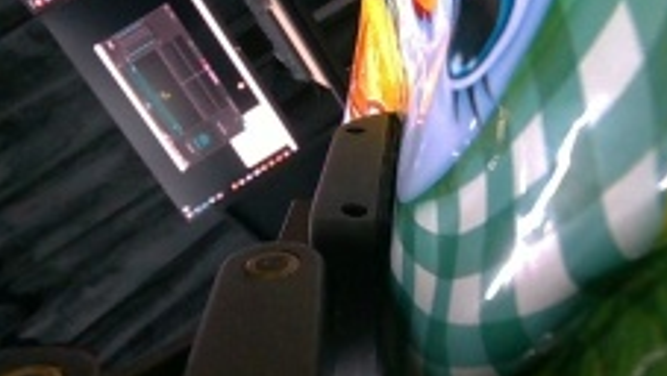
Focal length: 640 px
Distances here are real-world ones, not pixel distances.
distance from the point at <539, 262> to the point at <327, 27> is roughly 1.79 metres
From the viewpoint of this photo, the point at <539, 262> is 0.06 metres away.
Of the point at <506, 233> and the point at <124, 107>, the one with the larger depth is the point at <124, 107>.
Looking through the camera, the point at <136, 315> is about 2.16 metres away.
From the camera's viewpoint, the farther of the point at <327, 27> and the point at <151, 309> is the point at <151, 309>.
